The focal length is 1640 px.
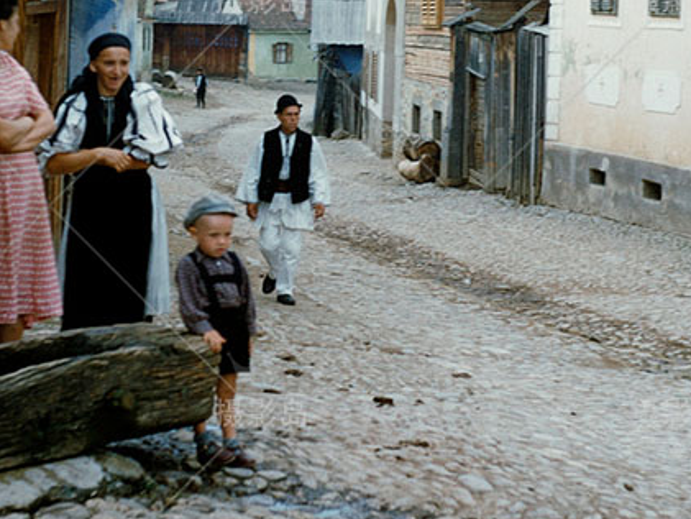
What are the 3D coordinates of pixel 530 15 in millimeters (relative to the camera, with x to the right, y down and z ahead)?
(2686, -3528, 23502)

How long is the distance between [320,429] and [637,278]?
7889 millimetres

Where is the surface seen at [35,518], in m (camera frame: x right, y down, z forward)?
(-1.00, 0.83, 5.40)

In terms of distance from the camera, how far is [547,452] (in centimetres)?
735

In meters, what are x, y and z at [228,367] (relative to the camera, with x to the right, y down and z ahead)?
(-0.44, 0.40, 6.22)

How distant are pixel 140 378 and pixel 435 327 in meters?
5.66

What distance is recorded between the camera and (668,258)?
51.8 feet

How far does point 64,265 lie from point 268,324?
3264 mm

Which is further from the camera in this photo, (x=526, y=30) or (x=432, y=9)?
(x=432, y=9)

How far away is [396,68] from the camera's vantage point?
107 feet

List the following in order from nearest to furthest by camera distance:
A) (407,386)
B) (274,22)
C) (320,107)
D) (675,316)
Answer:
(407,386) → (675,316) → (320,107) → (274,22)

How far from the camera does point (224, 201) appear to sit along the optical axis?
6317 millimetres

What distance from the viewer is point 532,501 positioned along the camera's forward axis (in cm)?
645

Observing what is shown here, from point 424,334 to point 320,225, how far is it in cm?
842

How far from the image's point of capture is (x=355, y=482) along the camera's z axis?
251 inches

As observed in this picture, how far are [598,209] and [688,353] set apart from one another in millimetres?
8946

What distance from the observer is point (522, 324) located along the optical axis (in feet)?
39.1

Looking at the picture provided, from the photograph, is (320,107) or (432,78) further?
(320,107)

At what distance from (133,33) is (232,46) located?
2365 inches

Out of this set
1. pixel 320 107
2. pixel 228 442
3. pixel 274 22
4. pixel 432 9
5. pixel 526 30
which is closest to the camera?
pixel 228 442

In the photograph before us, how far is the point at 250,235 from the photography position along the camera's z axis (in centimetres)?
1746

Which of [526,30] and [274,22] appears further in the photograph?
[274,22]

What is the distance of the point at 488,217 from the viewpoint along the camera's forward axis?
784 inches
